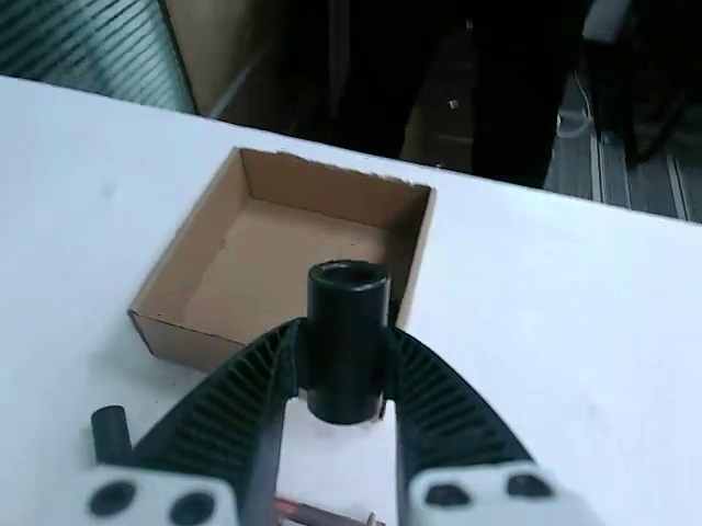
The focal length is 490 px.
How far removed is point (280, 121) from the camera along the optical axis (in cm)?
153.8

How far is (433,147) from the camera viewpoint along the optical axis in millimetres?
1220

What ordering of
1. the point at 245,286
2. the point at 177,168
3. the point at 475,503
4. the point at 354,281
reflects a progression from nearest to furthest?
the point at 475,503 → the point at 354,281 → the point at 245,286 → the point at 177,168

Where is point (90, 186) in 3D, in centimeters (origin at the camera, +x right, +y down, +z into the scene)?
(-22.0, -6.2, 40.3)

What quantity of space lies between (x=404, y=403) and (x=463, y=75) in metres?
1.079

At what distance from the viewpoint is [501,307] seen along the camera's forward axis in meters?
0.342

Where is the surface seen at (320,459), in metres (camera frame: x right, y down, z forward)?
(-0.023, 0.109, 0.276)

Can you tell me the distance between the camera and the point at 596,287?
0.355m

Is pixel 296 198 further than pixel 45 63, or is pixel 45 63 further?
pixel 45 63

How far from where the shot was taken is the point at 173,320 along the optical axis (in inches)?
12.58

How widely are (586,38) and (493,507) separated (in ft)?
6.083

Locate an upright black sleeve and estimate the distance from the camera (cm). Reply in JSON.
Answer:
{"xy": [348, 341], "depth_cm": 13.2}

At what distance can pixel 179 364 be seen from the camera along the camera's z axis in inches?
12.16

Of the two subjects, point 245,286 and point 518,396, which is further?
point 245,286

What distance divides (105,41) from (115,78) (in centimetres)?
6.5

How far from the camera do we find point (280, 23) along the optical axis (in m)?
1.416

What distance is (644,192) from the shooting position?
1.332 meters

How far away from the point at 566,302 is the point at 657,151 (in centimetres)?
122.4
